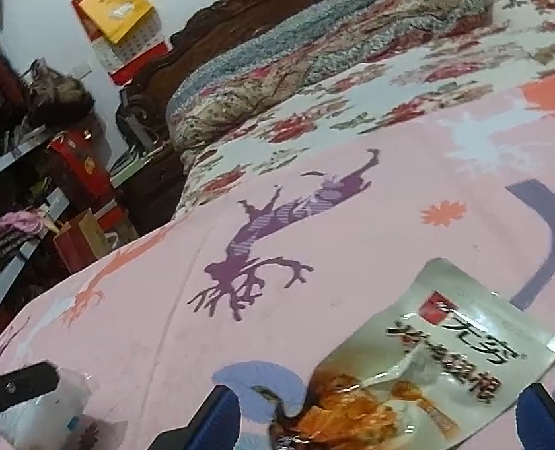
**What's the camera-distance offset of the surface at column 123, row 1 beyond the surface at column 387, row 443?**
183.2 cm.

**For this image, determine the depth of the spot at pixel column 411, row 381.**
15.2 cm.

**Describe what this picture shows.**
A gripper is over a pink cloth printed with deer-like shapes, with a shiny food packet bearing Chinese writing in front of it and a bed with floral bedding and a dark carved headboard behind.

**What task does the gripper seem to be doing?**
Reaching for a food packet

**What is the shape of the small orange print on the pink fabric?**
It is shaped like a flower with pointed petals.

